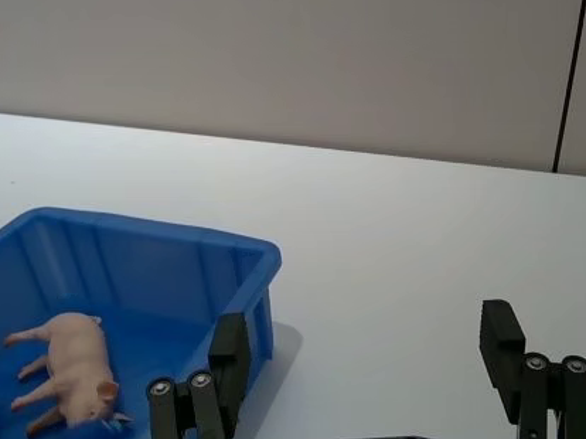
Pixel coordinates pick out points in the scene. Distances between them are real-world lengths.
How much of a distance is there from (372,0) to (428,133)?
0.457ft

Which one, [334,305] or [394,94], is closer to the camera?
[334,305]

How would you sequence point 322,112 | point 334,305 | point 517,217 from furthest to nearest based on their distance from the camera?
point 322,112 → point 517,217 → point 334,305

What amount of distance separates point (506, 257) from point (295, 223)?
0.571 feet

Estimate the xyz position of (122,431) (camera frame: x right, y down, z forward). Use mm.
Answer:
(-89, 112, 313)

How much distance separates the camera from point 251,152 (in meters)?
0.587

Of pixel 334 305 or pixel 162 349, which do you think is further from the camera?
pixel 334 305

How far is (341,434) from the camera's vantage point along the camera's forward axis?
309mm

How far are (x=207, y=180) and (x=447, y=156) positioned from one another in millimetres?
239

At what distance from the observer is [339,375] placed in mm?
341

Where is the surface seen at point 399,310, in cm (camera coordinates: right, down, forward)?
(7.4, 6.2, 38.1)

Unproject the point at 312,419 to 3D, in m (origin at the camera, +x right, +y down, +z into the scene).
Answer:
(0.011, 0.111, 0.318)

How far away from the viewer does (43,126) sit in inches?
26.71

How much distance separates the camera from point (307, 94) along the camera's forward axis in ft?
1.858

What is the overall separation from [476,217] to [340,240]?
0.388 feet

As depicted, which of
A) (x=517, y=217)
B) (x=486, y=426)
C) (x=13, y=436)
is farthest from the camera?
(x=517, y=217)

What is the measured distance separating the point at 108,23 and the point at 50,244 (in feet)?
1.034

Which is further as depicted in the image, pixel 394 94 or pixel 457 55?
pixel 394 94

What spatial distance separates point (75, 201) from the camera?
0.536 m

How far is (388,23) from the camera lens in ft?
1.625

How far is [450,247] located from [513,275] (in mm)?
54

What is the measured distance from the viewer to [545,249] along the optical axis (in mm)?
419

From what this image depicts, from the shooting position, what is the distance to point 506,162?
1.725 feet
